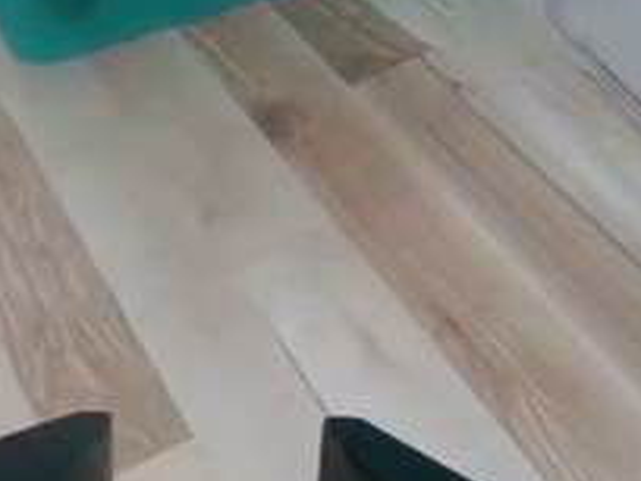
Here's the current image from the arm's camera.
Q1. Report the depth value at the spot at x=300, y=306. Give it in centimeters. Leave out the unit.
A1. 37.5

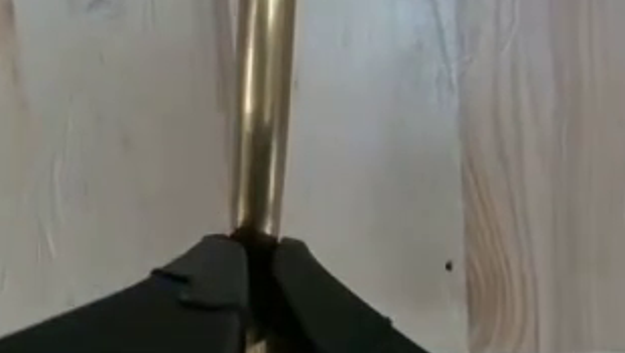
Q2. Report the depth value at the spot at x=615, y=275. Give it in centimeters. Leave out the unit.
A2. 14.4

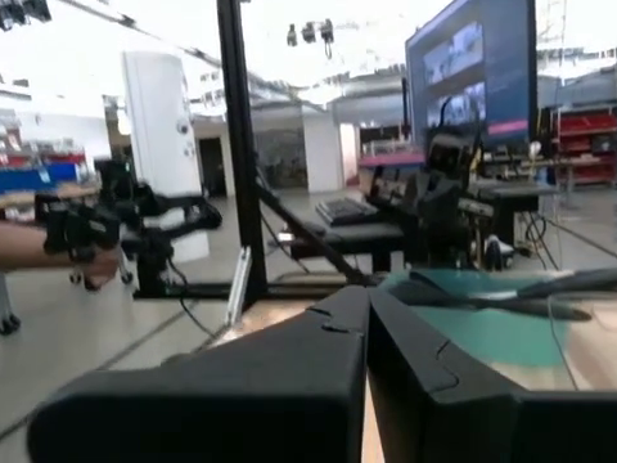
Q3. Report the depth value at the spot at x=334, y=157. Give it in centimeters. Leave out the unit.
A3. 538.5

